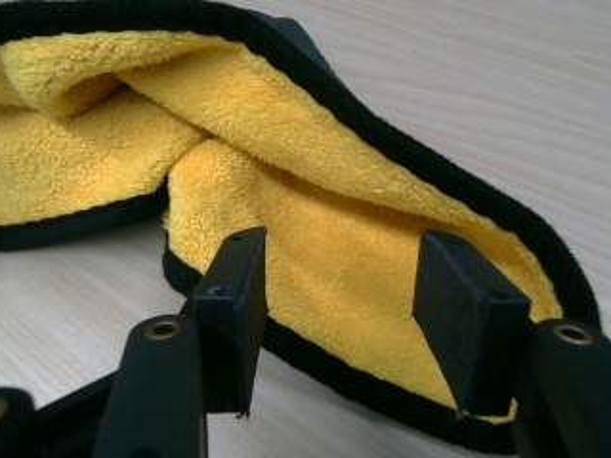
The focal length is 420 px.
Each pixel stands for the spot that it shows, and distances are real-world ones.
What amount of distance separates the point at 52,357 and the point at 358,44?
0.218 metres

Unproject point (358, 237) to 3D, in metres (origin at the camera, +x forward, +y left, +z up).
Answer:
(0.149, -0.019, -0.003)

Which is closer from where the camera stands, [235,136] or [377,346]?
[377,346]

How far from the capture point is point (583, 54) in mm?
228

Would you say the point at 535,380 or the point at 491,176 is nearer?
the point at 535,380

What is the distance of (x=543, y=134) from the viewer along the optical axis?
0.195 m

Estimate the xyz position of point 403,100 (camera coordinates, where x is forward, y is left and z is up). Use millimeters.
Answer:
(213, -50, 66)

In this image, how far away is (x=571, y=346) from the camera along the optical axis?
6.4 cm

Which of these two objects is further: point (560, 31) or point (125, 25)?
point (560, 31)

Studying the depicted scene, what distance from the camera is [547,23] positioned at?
247 mm

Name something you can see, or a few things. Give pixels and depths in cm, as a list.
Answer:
- wooden table (566,105): 20.6 cm
- folded cloth (298,201): 16.1 cm

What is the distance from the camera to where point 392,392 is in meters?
0.130

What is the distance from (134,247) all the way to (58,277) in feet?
0.102

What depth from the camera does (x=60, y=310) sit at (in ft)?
0.506

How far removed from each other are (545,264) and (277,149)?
0.089 metres

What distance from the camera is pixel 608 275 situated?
154 mm

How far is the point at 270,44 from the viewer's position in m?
0.132

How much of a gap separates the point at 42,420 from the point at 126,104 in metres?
0.134
